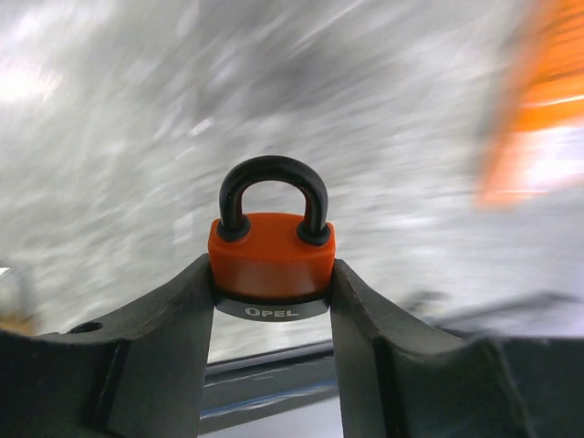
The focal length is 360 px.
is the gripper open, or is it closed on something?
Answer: it's closed on a padlock, holding it between its two fingers.
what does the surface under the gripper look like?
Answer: it's a shiny grey surface that's blurry and reflects some light.
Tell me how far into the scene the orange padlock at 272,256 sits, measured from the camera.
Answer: About 11.5 centimeters
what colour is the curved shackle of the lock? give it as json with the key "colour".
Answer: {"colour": "black"}
